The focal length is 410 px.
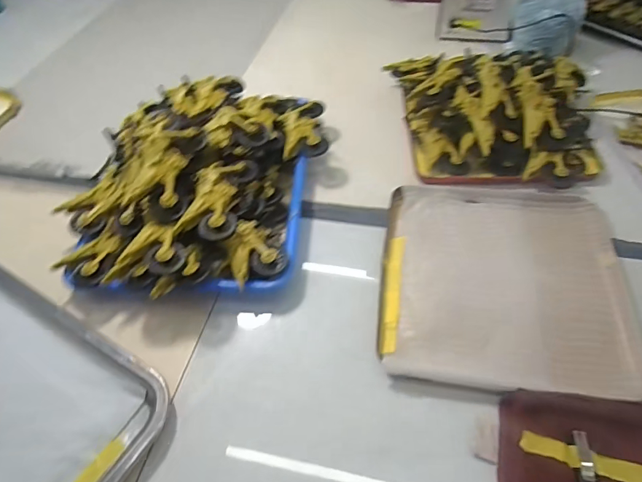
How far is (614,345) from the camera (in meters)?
0.378

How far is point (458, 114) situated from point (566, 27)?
0.279 meters

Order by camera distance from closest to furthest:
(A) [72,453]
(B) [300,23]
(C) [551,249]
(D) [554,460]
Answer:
(D) [554,460] < (A) [72,453] < (C) [551,249] < (B) [300,23]

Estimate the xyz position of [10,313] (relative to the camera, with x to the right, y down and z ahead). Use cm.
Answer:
(-32.6, 7.6, 44.8)

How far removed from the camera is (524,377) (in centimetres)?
35.8

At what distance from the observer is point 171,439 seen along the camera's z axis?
364 millimetres

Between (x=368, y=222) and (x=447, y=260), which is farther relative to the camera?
(x=368, y=222)

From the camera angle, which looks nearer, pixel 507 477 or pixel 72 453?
pixel 507 477

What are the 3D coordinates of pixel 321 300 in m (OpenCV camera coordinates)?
(0.001, 0.063, 0.436)

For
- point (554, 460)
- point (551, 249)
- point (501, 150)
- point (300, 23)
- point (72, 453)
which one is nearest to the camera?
point (554, 460)

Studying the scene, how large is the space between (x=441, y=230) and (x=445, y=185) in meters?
0.071

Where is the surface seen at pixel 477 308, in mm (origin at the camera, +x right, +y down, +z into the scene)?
(159, 69, 411)

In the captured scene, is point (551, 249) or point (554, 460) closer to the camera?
point (554, 460)

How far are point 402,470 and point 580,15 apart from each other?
0.691 metres

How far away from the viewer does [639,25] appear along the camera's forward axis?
67.4 cm

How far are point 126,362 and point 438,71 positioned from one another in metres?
0.526

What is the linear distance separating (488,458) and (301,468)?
0.154 m

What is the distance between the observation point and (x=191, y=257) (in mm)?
424

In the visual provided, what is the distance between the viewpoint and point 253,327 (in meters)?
0.425

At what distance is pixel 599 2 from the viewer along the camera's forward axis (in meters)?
0.707

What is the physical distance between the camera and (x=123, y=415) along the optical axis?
0.377 m

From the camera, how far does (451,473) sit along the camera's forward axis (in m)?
0.331

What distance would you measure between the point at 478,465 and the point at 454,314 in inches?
5.28
